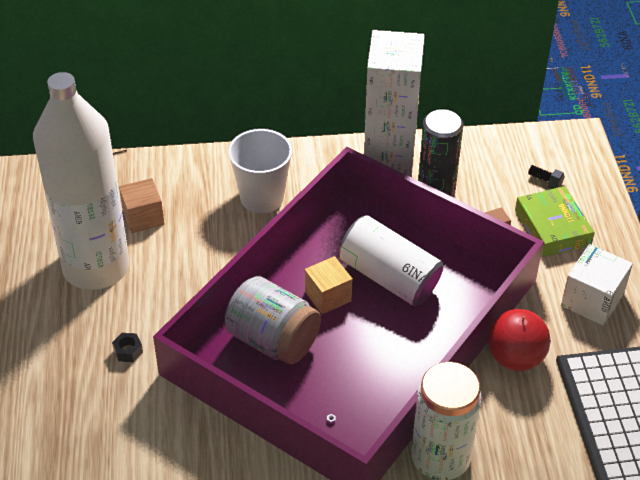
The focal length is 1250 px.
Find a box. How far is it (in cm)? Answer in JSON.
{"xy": [393, 98], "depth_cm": 161.6}
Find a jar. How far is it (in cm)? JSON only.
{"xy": [445, 421], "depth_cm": 132.5}
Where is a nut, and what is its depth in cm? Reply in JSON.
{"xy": [126, 341], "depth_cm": 153.8}
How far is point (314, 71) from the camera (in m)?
2.10
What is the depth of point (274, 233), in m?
1.59
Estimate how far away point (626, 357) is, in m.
1.51
